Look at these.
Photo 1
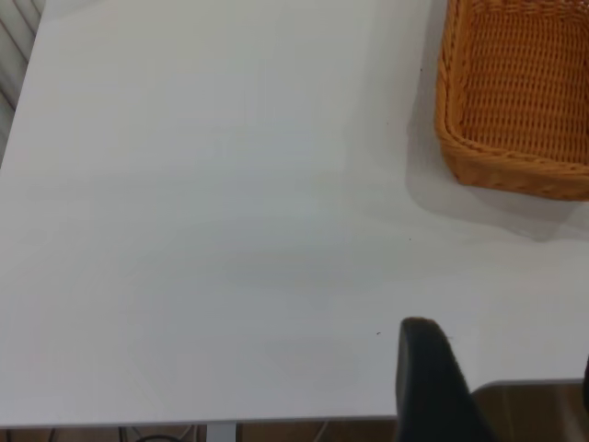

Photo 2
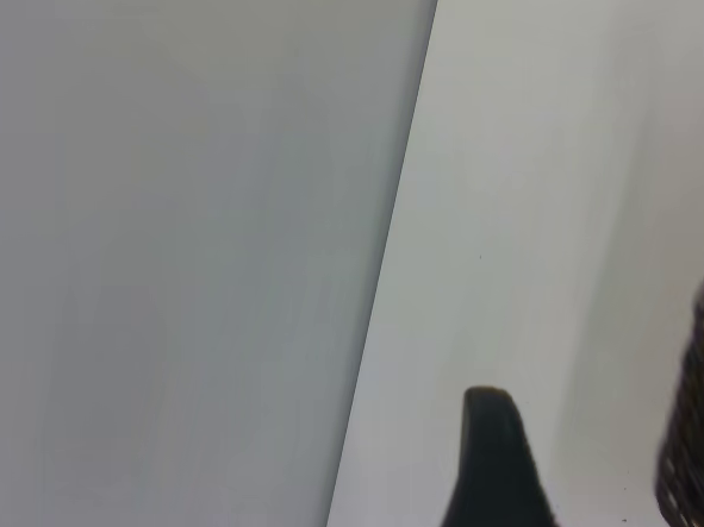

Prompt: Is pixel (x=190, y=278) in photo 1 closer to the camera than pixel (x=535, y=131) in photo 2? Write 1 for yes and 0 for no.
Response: 1

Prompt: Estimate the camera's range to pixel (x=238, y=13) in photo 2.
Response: ~58.3 centimeters

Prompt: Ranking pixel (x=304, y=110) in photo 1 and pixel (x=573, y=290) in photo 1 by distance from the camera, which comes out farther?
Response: pixel (x=304, y=110) in photo 1

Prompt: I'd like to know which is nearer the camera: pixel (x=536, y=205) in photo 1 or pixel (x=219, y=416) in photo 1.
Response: pixel (x=219, y=416) in photo 1

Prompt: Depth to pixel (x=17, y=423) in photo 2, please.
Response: ~53.9 centimeters

